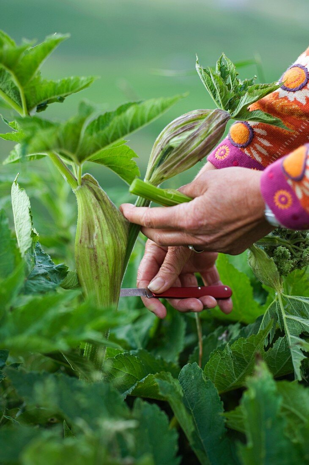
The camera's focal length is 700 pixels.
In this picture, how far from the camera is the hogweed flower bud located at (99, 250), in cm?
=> 82.0 cm
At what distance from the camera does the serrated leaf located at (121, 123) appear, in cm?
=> 75.0 cm
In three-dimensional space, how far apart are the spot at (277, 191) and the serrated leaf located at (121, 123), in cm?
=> 19.0 cm
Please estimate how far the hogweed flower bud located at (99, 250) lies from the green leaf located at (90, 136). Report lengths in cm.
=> 14.0 cm
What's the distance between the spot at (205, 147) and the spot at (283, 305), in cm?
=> 22.9 cm
